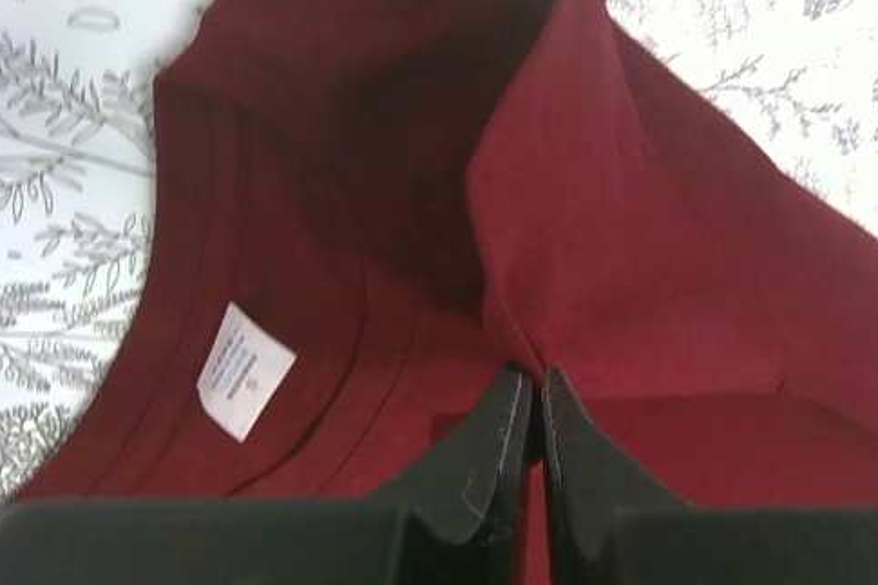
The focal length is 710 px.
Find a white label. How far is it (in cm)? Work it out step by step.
Pixel: (248, 363)
Endpoints: (210, 414), (262, 331)
Size in pixels = sqrt((262 - 210)^2 + (414 - 331)^2) = 98 px
Actual size ≈ 3.1 cm
Distance = focal length * actual size / size in pixels = 710 * 3.1 / 98 = 22.5 cm
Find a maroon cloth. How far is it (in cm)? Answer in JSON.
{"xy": [426, 160], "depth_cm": 23.9}
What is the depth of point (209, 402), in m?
0.221
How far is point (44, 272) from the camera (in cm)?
20.3
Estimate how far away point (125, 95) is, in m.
0.198
